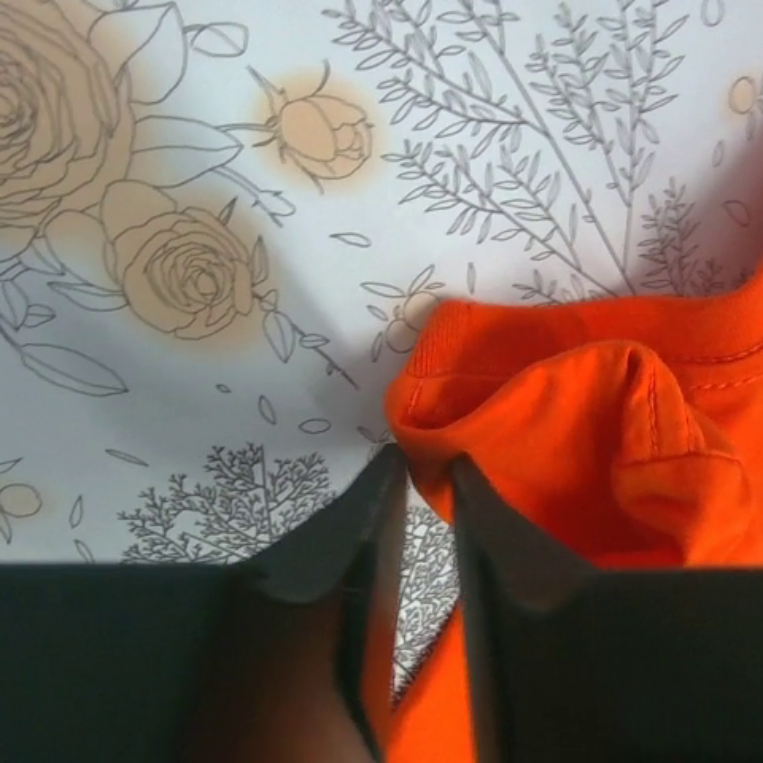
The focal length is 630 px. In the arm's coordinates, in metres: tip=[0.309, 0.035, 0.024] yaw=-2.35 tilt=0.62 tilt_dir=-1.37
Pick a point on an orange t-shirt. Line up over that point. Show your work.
Orange t-shirt: pixel (757, 425)
Where the gripper would land: (423, 462)
Gap right in the picture ≈ 0.107 m
Gap up in the picture ≈ -0.008 m (measured parallel to the ground, though from here the point appears above the landing spot)
Picture right, in the arm's axes = (cos(yaw), sin(yaw)) = (cos(-2.35), sin(-2.35)) = (-0.703, -0.711)
Picture up, in the arm's axes = (-sin(yaw), cos(yaw)) = (0.711, -0.703)
Move = gap right × picture right + gap up × picture up = 0.107 × (-0.703, -0.711) + (-0.008) × (0.711, -0.703) = (-0.081, -0.070) m
Target = tip + move = (0.309, 0.035) + (-0.081, -0.070) = (0.228, -0.035) m
Length of the move = √((-0.081)² + (-0.070)²) = 0.107 m
Lined up before moving (within 0.02 m)? 0.107 ≥ 0.02, so no
